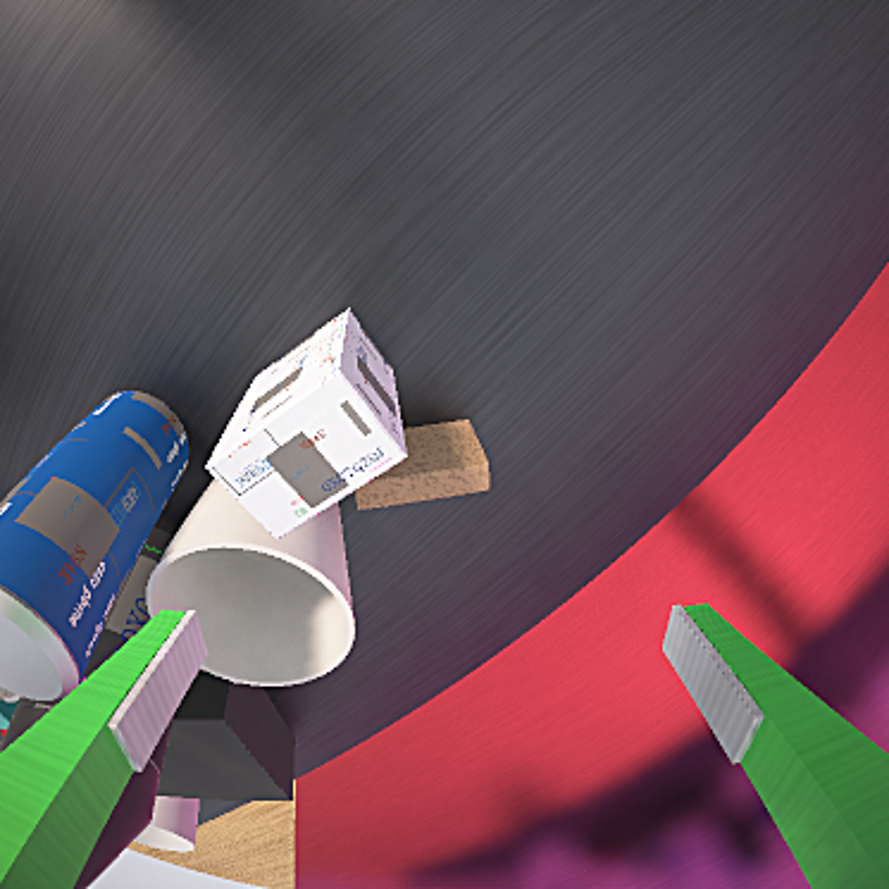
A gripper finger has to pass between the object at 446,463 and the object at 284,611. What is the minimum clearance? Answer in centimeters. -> 1.5
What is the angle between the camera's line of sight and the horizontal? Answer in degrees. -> 61
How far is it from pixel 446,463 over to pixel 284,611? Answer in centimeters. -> 10.9
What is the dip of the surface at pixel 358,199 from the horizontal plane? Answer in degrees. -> 0
